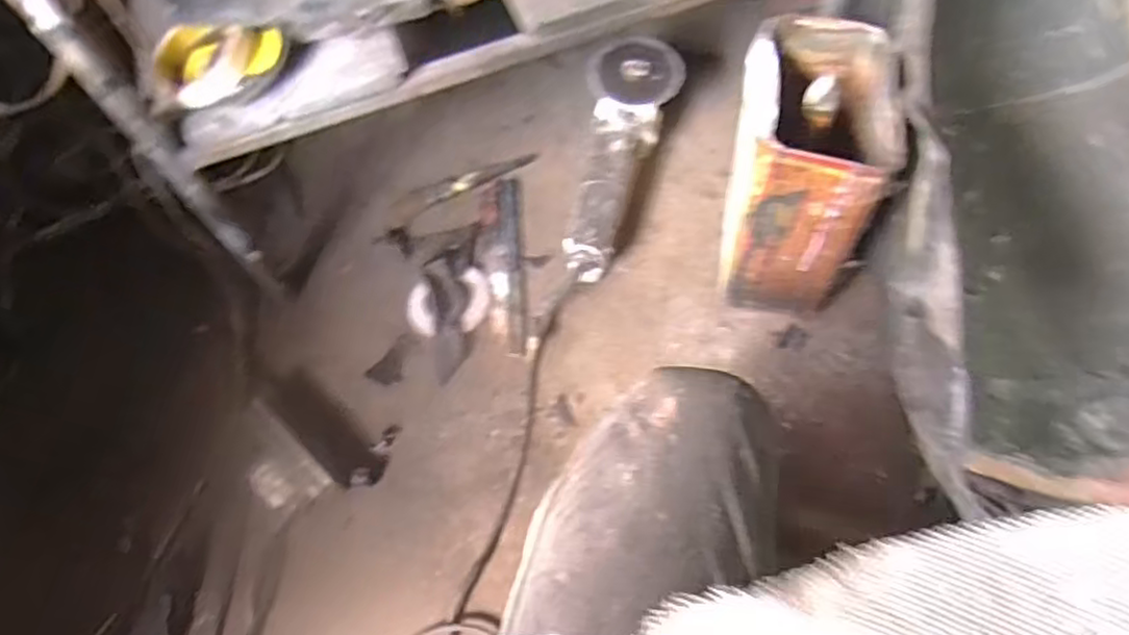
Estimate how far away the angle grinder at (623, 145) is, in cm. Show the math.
Opposite edges: (661, 40), (567, 270)
Real span ≈ 28.9 cm
Span in the image = √((661 − 567)² + (270 − 40)²) = 248 px
Focal length ≈ 720 px
Depth = focal length × real span / span in the image = 720 × 28.9 / 248 = 83.9 cm
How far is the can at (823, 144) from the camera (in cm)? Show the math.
Opposite edges: (838, 18), (797, 309)
Real span ≈ 29.1 cm
Span in the image = √((838 − 797)² + (309 − 18)²) = 294 px
Depth = focal length × real span / span in the image = 720 × 29.1 / 294 = 71.3 cm
